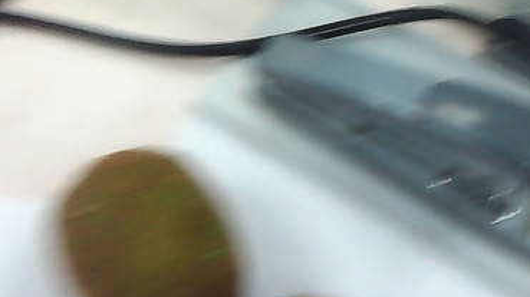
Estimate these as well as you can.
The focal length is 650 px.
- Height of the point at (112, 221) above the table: 51 millimeters.
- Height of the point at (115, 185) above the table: 51 millimeters.
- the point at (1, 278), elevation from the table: 0 millimeters.
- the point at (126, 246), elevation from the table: 50 millimeters.
